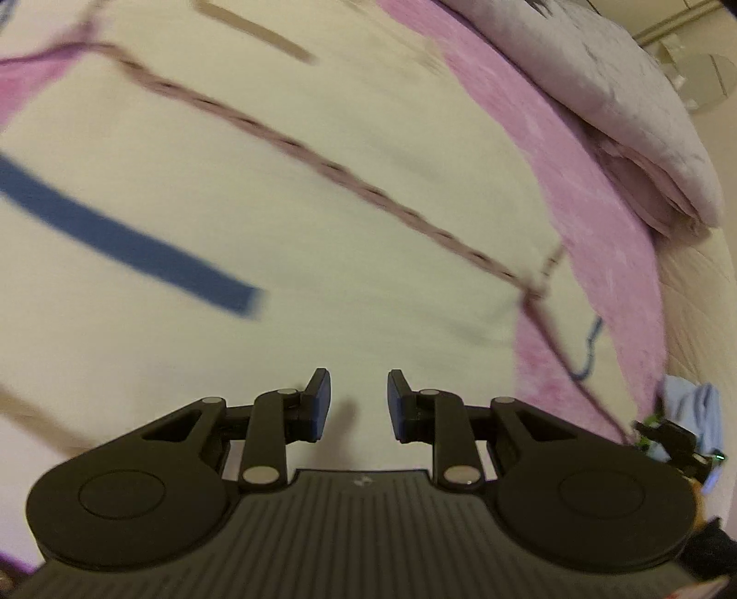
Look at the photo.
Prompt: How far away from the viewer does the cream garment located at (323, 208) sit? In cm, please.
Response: roughly 22.3 centimeters

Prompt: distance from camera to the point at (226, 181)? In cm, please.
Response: roughly 18.9 centimeters

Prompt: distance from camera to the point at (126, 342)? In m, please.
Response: roughly 0.145 meters

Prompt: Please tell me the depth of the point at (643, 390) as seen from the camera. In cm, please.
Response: roughly 48.0 centimeters

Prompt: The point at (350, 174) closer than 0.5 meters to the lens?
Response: yes

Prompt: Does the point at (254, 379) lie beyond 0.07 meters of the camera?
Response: yes

